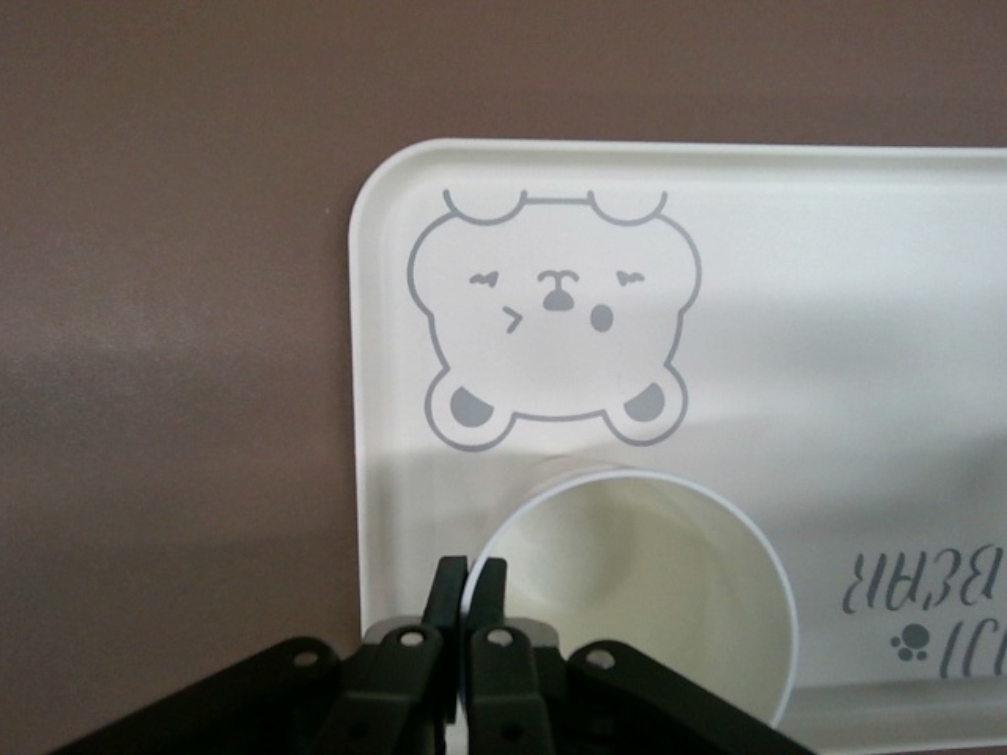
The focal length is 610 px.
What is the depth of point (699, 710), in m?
0.096
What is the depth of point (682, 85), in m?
0.216
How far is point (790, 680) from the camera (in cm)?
15.4
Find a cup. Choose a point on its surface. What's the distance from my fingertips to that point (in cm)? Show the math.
Where the fingertips would meet: at (470, 614), depth ~ 16.4 cm
Cup: at (661, 582), depth ~ 20.5 cm
Ahead = object depth - fingertip depth = 20.5 - 16.4 = 4.1 cm
Right of the fingertips ~ 6.2 cm
Down from the fingertips ~ 0.5 cm
Total distance = sqrt(ahead**2 + right**2 + down**2) = sqrt(4.1**2 + 6.2**2 + 0.5**2) = 7.4 cm
